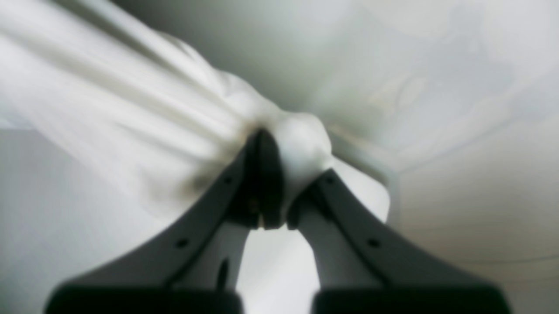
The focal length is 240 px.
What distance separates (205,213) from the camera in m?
0.07

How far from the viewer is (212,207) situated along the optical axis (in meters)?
0.07

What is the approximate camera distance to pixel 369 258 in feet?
0.17

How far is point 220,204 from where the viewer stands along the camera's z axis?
0.07 m

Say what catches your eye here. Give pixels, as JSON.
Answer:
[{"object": "shirt", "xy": [131, 122]}]
